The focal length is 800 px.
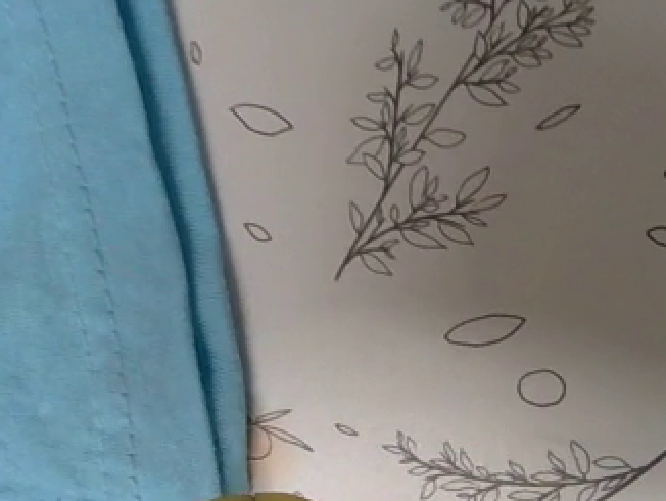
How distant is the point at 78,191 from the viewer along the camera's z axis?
13.3 centimetres

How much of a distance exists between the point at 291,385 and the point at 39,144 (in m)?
0.060

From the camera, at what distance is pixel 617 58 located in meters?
0.105

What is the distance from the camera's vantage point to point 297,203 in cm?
12.2

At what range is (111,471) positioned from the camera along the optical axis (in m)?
0.143

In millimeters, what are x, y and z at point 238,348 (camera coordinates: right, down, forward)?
(-16, 16, 131)

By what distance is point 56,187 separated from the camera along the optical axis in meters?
0.134

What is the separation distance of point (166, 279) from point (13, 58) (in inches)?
1.84

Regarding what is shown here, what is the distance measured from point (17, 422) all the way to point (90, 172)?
0.053 metres

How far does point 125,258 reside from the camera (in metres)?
0.133

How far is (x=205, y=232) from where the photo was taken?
0.417ft

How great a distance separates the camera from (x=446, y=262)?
117 millimetres

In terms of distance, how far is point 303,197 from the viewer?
0.121m

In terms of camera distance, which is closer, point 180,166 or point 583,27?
point 583,27

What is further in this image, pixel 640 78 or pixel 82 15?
pixel 82 15

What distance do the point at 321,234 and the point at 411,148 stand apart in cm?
1.9

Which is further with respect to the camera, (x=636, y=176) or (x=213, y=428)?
(x=213, y=428)

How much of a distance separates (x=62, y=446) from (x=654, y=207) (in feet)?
0.356

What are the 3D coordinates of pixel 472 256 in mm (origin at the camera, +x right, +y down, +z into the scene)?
(19, 1, 116)

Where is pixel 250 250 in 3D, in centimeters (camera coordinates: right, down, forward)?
(-1.3, 0.0, 12.6)
